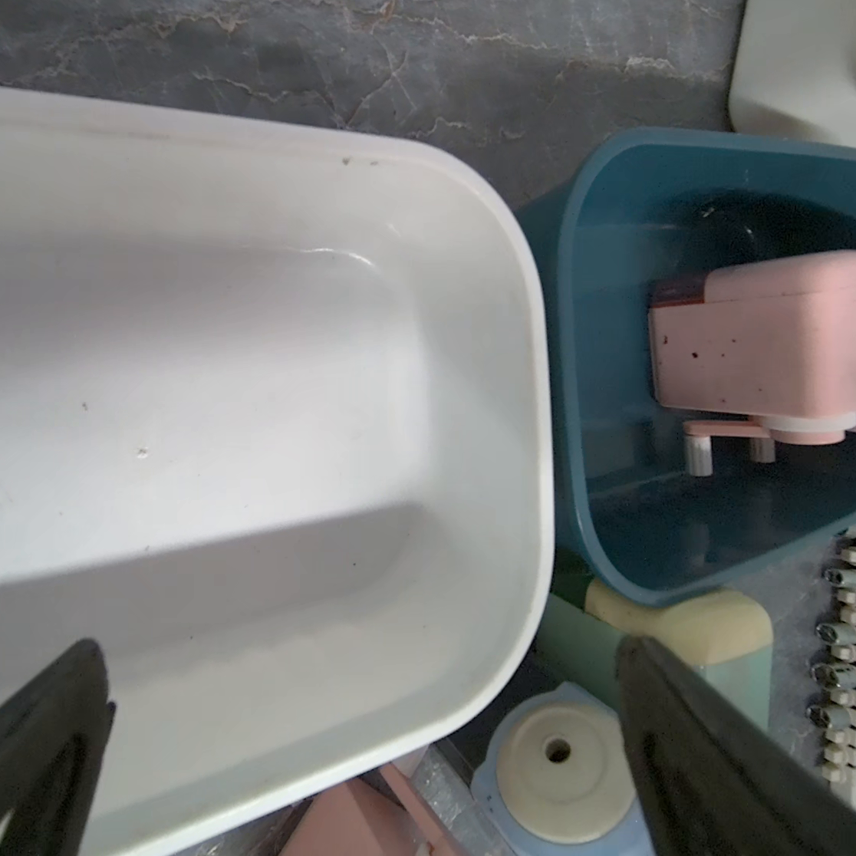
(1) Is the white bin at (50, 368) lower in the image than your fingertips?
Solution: No.
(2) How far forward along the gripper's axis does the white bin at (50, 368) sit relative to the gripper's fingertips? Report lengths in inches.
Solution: 3.4 in.
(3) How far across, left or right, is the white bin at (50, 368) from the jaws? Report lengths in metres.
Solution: 0.098 m left.
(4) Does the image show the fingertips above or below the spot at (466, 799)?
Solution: Above.
